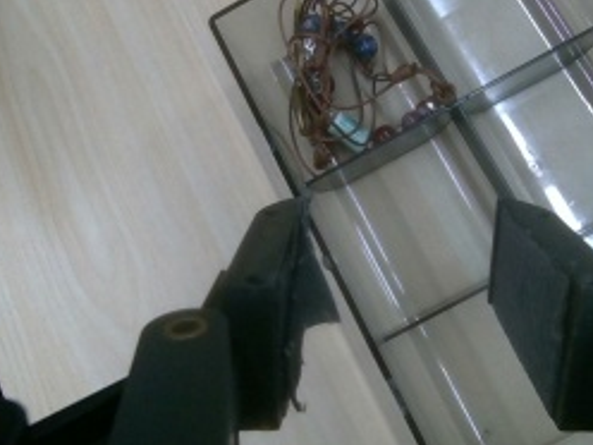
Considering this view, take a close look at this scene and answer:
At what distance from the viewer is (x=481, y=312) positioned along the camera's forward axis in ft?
0.606

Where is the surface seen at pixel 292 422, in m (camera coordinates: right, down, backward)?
(-0.001, 0.075, -0.199)

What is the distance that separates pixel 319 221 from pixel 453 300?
0.193 ft

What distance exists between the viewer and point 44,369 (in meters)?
0.228

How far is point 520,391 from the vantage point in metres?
0.179

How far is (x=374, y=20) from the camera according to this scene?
20.1cm

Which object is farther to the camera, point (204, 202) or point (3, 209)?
point (3, 209)

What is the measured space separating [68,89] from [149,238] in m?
0.079

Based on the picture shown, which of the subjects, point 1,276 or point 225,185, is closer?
point 225,185

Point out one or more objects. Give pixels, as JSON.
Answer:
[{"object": "necklace", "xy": [345, 65]}]

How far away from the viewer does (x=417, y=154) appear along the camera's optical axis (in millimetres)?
196

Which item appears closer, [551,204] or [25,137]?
[551,204]

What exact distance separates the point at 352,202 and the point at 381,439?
0.289 ft

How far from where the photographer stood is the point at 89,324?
225 millimetres

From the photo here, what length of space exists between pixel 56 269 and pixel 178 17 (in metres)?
0.119

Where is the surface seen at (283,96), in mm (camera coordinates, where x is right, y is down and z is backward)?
(-5, -51, -211)

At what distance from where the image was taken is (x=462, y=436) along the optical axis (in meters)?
0.183

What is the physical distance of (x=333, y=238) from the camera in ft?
0.662
